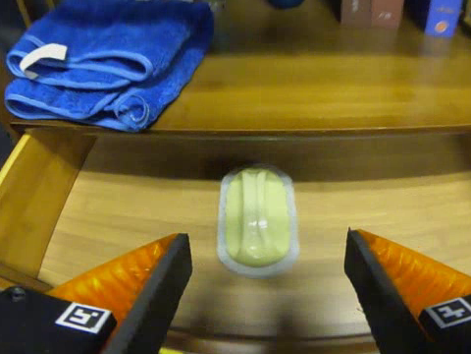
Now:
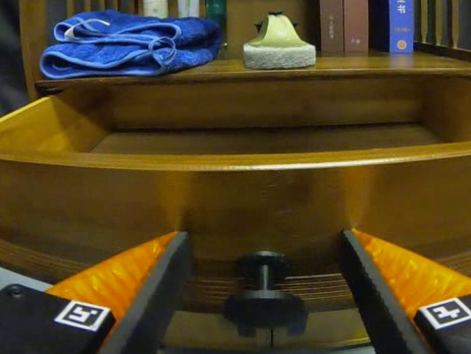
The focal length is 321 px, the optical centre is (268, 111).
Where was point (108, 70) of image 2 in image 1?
[78, 120]
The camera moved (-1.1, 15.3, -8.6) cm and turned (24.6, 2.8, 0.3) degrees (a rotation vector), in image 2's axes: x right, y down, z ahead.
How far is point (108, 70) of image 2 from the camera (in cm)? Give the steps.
In image 1: (78, 120)
Lens distortion: too large to triangulate
Estimated depth: about 29.7 cm
